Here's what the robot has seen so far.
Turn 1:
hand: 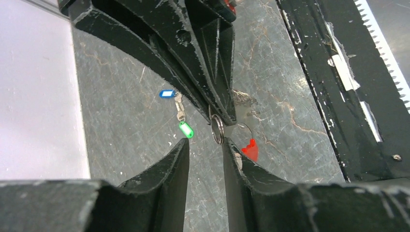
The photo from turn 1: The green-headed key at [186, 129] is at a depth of 51.8cm.
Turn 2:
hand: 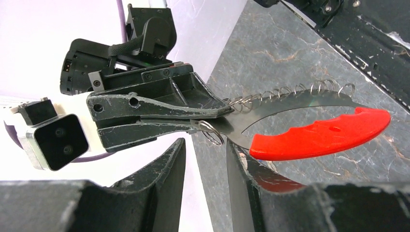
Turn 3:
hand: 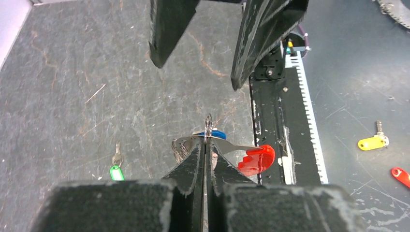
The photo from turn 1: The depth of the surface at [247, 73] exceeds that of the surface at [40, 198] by 42.6cm.
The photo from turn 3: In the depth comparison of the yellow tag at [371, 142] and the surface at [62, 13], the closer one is the yellow tag at [371, 142].
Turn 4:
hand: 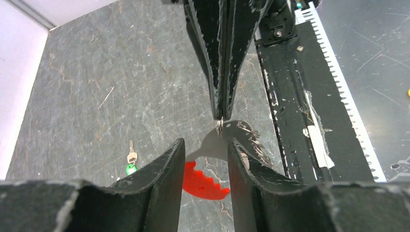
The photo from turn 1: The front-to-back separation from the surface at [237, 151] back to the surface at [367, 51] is 23.9cm.
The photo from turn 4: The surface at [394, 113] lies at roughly 31.6cm from the camera.
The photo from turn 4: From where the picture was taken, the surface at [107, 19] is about 66.6cm away.
